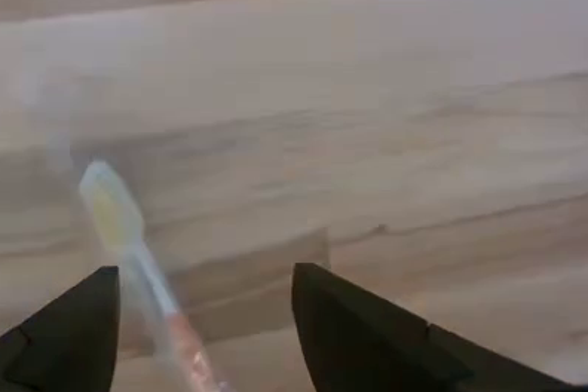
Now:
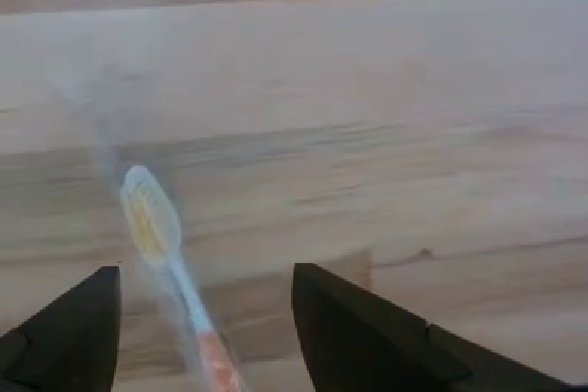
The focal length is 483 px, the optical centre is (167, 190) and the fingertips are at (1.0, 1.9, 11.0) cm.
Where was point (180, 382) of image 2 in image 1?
[149, 363]
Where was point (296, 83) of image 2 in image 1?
[245, 75]
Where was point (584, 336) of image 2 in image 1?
[533, 301]
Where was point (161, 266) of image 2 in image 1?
[124, 254]
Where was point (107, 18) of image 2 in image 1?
[61, 25]
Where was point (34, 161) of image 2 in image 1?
out of view
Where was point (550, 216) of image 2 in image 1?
[497, 188]
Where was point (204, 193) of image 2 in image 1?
[163, 182]
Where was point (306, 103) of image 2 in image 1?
[256, 93]
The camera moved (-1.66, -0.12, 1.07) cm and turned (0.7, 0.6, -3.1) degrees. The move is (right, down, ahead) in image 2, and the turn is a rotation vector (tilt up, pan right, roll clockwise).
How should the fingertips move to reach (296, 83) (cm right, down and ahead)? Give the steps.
Same point in image 1: (245, 75)
Lens distortion: small
Corrected for the turn = (245, 75) rotated by (-0.7, -0.6, 3.1) degrees = (246, 86)
Disparity in x = 246 - 296 = -50 px
Pixels from centre = 246 - 167 = 79 px
Depth = (focal length * move right - pixels from centre * move ahead) / disparity = (483 * (-1.66) - 79 * 1.07) / (-50) = (-801.78 - 84.53) / (-50) = -886.31 / (-50) = 17.7 cm
Right of the camera = (x - centre x) * depth / focal length = (296 - 167) * 17.7 / 483 = 4.7 cm
Down from the camera = (y - centre y) * depth / focal length = (83 - 190) * 17.7 / 483 = -3.9 cm
From the fingertips = (right, down, depth) - fingertips = (4.7, -3.9, 17.7) - (1.0, 1.9, 11.0) = (3.7, -5.8, 6.7) cm
Between the fingers? no
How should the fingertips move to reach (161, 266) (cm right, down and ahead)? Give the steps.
Same point in image 1: (124, 254)
Lens distortion: small
Corrected for the turn = (124, 254) rotated by (-0.7, -0.6, 3.1) degrees = (115, 258)
Disparity in x = 115 - 161 = -46 px
Pixels from centre = 115 - 167 = -52 px
Depth = (focal length * move right - pixels from centre * move ahead) / disparity = (483 * (-1.66) - (-52) * 1.07) / (-46) = (-801.78 - (-55.64)) / (-46) = -746.14 / (-46) = 16.2 cm
Right of the camera = (x - centre x) * depth / focal length = (161 - 167) * 16.2 / 483 = -0.2 cm
Down from the camera = (y - centre y) * depth / focal length = (266 - 190) * 16.2 / 483 = 2.5 cm
From the fingertips = (right, down, depth) - fingertips = (-0.2, 2.5, 16.2) - (1.0, 1.9, 11.0) = (-1.2, 0.6, 5.2) cm
Between the fingers? no
